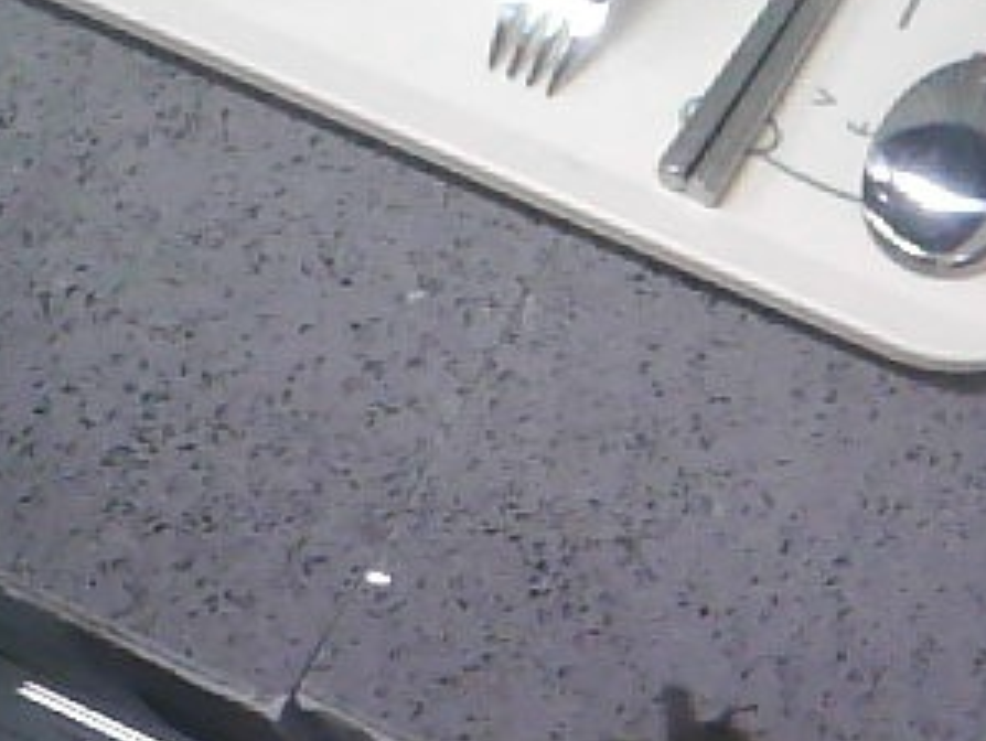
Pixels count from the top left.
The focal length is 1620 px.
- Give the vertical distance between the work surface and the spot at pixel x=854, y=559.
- Its height is 0.0 in.
